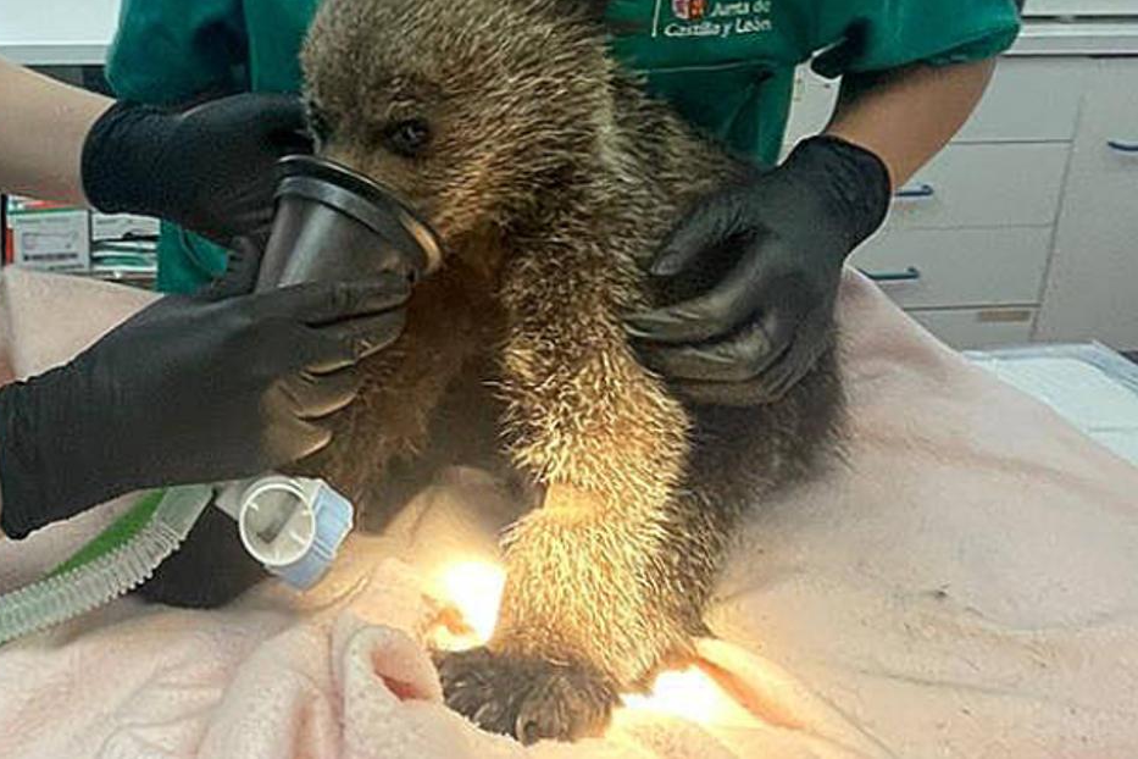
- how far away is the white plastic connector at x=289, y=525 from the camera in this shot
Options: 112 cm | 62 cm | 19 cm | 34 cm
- 112 cm
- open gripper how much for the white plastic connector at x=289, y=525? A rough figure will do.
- 5 cm.
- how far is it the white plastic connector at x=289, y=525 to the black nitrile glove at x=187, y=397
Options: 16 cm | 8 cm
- 8 cm
